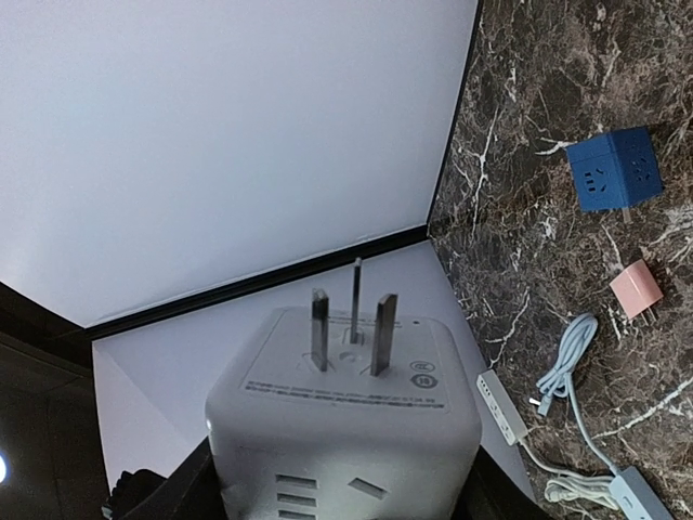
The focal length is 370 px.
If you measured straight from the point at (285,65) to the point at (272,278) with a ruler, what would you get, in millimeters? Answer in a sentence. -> The Euclidean distance from the point at (285,65) to the point at (272,278) measures 552 millimeters.
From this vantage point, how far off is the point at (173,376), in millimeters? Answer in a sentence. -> From the lens, the point at (173,376) is about 805 millimeters away.
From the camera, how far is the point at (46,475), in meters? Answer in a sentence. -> From where the picture was taken, the point at (46,475) is about 1.703 meters away.
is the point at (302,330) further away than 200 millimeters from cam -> no
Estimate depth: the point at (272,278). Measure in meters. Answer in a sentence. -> From the viewpoint of this photo, the point at (272,278) is 0.885 meters away.
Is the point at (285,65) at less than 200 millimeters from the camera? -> no
